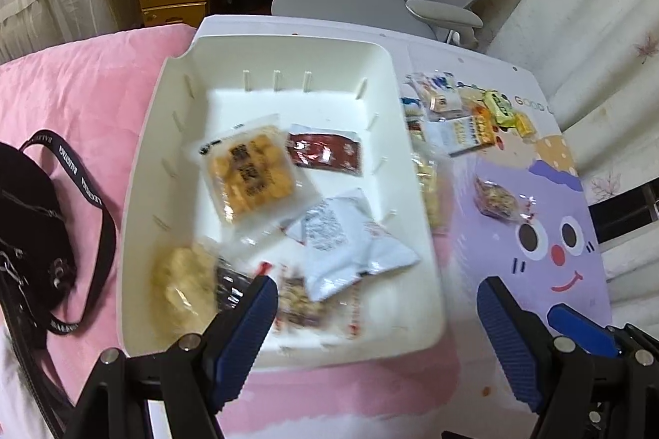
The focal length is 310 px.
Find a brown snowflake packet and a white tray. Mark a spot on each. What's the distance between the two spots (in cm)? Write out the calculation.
Brown snowflake packet: at (310, 147), depth: about 32.8 cm
White tray: at (226, 81), depth: about 32.7 cm
Gap in the image plane: about 14.1 cm
Depth gap = 32.8 - 32.7 = 0.1 cm
Total distance = sqrt(gap in the image plane^2 + depth gap^2) = sqrt(14.1^2 + 0.1^2) = 14.1 cm
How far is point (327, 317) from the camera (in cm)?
25.9
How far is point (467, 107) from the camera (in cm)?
41.3
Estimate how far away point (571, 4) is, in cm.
45.0
